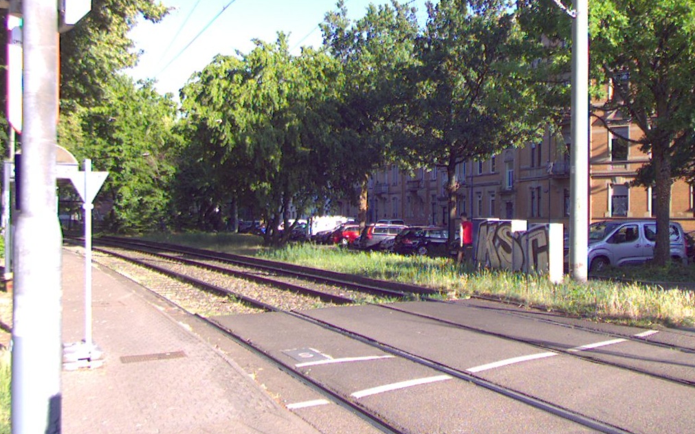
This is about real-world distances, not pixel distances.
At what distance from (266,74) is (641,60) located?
54.7ft

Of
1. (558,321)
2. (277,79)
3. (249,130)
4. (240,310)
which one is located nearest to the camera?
(558,321)

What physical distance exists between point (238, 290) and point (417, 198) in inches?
2254

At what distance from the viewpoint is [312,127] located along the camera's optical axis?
2945 cm

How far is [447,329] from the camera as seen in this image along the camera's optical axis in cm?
914

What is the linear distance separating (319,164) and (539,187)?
25419 mm

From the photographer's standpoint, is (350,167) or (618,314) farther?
(350,167)

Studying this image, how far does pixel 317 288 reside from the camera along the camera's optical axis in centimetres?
1662

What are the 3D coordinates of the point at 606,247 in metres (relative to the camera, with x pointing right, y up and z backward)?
(7.69, -0.87, -20.10)

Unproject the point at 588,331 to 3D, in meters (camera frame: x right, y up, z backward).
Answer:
(3.19, -1.46, -9.00)

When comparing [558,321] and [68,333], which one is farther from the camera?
[558,321]

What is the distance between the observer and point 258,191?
35910mm

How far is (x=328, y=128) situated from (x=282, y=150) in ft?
7.35

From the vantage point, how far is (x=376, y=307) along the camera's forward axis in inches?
449

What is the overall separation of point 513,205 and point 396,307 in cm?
4449

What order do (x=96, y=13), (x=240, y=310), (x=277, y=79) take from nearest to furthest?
1. (x=96, y=13)
2. (x=240, y=310)
3. (x=277, y=79)

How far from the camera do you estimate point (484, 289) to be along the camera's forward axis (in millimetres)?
13124

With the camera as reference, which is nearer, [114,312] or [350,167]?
[114,312]

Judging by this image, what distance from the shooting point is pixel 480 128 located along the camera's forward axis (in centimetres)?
2610

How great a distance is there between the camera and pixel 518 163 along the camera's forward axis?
53.0 m

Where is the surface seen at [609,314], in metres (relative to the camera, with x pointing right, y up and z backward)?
(3.89, -1.40, -10.08)

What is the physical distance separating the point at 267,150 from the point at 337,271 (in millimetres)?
10779

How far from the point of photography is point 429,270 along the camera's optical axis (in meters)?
15.7
